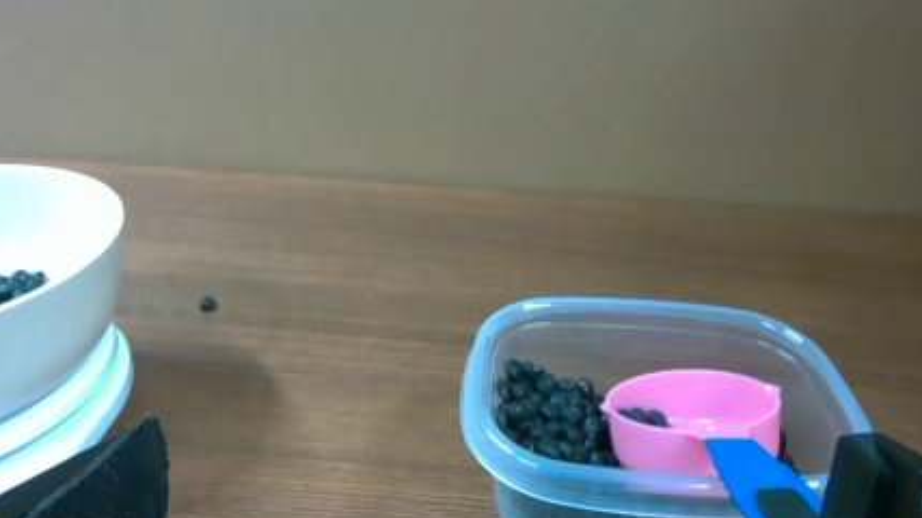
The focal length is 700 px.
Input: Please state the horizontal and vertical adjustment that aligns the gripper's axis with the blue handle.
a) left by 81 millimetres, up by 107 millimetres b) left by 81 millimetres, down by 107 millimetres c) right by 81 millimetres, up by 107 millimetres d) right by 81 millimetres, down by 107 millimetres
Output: d
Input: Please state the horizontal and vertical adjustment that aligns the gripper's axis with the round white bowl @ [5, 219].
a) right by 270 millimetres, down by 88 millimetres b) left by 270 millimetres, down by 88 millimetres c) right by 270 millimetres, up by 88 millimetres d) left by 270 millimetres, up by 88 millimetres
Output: b
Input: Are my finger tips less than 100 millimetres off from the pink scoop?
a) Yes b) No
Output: b
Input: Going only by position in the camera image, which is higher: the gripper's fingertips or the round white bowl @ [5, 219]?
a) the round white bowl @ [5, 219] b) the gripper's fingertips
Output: a
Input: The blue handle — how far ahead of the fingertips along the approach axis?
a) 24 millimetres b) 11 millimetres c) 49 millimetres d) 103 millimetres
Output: d
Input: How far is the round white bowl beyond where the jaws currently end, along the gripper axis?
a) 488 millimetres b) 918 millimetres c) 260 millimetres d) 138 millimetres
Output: c
